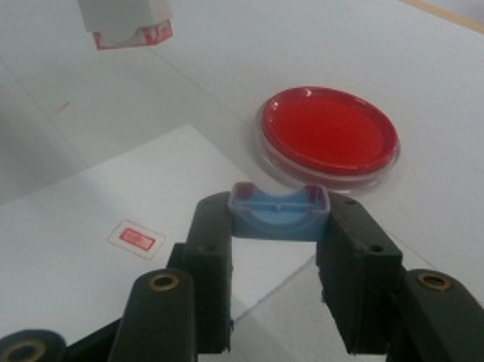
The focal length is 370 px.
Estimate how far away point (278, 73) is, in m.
0.263
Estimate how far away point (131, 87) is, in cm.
23.1
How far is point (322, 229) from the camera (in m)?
0.085
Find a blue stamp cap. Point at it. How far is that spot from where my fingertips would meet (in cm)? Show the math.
Where the fingertips would meet: at (271, 230), depth ~ 11.2 cm
Blue stamp cap: at (278, 213), depth ~ 8.3 cm
Ahead = object depth - fingertip depth = 8.3 - 11.2 = -2.9 cm
Right of the fingertips ~ -0.1 cm
Down from the fingertips ~ -0.6 cm
Total distance = sqrt(ahead**2 + right**2 + down**2) = sqrt((-2.9)**2 + (-0.1)**2 + (-0.6)**2) = 3.0 cm
